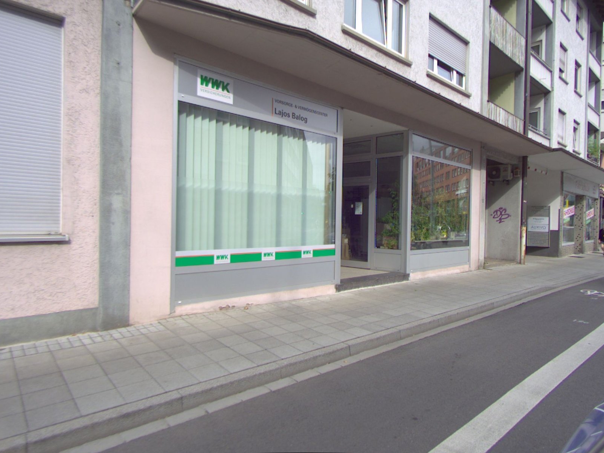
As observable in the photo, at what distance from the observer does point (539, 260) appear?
14323 millimetres

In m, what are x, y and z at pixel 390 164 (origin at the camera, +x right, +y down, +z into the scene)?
(3.23, -2.19, 13.58)

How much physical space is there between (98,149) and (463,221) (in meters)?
9.37

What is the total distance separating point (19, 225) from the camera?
13.3 ft

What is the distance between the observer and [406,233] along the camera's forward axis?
28.5ft

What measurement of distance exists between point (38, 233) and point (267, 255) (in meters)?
3.06

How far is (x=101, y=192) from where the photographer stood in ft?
14.6

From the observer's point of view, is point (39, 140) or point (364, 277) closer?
point (39, 140)

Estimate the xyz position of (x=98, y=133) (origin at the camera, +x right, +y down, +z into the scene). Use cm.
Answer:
(-240, -106, 444)

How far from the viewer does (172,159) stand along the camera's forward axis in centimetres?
498

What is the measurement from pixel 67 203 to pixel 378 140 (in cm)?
696

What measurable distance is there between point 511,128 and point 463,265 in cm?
518

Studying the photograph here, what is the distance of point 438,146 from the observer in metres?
9.43

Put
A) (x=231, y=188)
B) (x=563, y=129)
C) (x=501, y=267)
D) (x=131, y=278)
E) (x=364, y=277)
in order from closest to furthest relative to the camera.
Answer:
(x=131, y=278) < (x=231, y=188) < (x=364, y=277) < (x=501, y=267) < (x=563, y=129)

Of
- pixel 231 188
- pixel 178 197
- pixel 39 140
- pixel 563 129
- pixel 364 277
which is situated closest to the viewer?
pixel 39 140

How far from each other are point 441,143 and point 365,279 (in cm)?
426

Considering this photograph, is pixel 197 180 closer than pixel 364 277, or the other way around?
pixel 197 180

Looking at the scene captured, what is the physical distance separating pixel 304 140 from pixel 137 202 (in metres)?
3.12

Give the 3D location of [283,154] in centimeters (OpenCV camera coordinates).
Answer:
(-31, -116, 631)

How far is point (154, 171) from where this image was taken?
4.83m

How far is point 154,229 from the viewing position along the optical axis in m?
4.84

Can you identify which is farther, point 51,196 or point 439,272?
point 439,272

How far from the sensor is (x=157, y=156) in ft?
15.9
